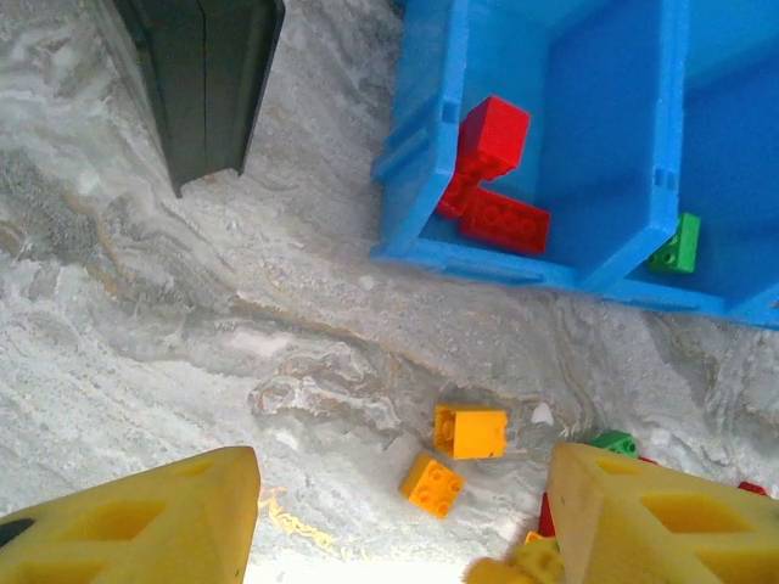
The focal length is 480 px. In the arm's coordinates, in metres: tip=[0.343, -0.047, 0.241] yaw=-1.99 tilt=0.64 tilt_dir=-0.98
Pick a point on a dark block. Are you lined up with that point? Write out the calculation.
Dark block: pixel (201, 85)
Spot straight below the gripper: (269, 375)
Error right in the image ≈ -0.041 m
Error up in the image ≈ 0.117 m
Image right, in the arm's axes = (cos(yaw), sin(yaw)) = (cos(-1.99), sin(-1.99)) = (-0.407, -0.913)
Image up, in the arm's axes = (-sin(yaw), cos(yaw)) = (0.913, -0.407)
Move = error right × image right + error up × image up = -0.041 × (-0.407, -0.913) + 0.117 × (0.913, -0.407) = (0.124, -0.010) m
Goal = tip + move = (0.343, -0.047) + (0.124, -0.010) = (0.467, -0.057) m
Distance to move = √(0.124² + (-0.010)²) = 0.124 m
Lined up (within 0.02 m)? 0.124 ≥ 0.02, so no
